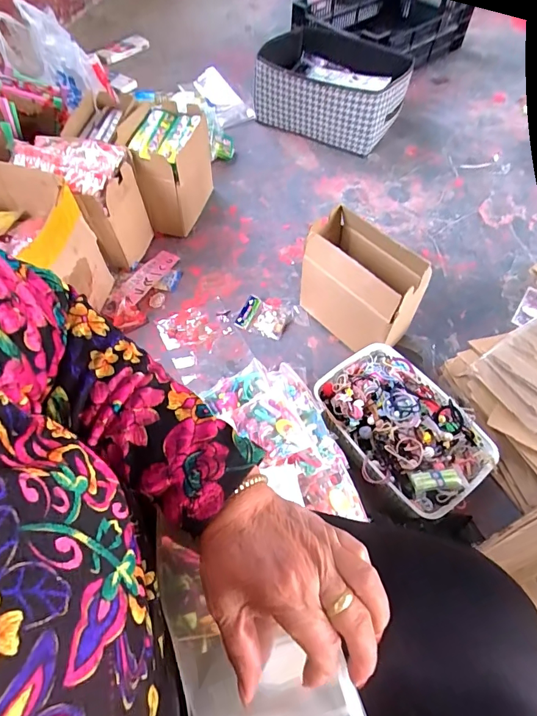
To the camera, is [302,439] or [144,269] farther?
[144,269]

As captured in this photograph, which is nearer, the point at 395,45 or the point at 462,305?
the point at 462,305

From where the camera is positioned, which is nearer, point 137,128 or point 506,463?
point 506,463

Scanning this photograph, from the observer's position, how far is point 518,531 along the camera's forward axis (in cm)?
56.9

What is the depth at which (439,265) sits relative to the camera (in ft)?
3.529

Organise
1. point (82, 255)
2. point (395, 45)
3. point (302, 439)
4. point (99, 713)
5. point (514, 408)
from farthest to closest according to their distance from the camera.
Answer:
point (395, 45), point (82, 255), point (514, 408), point (302, 439), point (99, 713)

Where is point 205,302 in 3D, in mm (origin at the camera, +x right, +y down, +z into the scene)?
(-147, -129, 980)

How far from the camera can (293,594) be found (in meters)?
0.237

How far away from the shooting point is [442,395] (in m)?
0.775

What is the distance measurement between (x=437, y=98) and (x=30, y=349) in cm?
172.8

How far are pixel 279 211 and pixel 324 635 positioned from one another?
1.048 metres

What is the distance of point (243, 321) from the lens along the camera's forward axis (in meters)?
0.948

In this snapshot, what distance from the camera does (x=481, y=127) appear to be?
1404mm

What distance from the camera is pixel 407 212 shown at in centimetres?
116.4

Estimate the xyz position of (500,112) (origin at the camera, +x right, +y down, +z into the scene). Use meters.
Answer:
(0.834, -0.885, 1.512)

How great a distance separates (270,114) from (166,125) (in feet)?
1.382

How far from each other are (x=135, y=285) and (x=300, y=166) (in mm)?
629

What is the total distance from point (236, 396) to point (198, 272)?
515mm

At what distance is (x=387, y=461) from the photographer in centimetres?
69.8

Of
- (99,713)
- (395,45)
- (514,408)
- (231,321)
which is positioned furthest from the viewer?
(395,45)

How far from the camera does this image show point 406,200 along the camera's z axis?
118.5cm

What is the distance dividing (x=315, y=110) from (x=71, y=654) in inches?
53.85

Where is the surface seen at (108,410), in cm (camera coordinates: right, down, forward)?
(-11.1, 3.7, 29.3)
